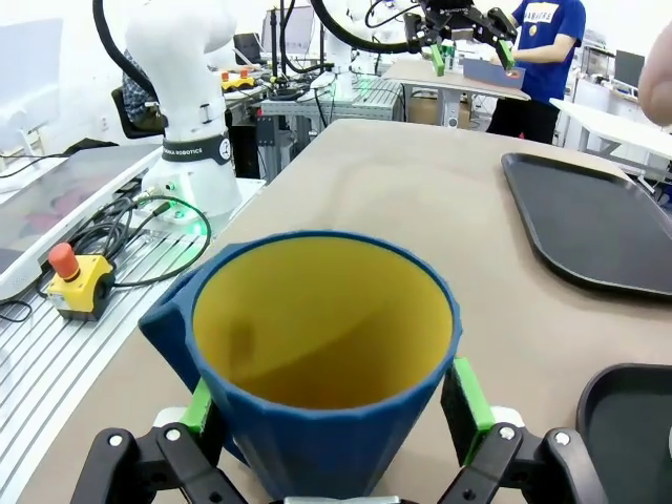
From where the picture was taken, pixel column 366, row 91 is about 176.9 centimetres away.
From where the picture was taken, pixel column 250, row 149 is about 227.7 centimetres away.
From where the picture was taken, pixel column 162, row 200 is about 62.6 centimetres away.
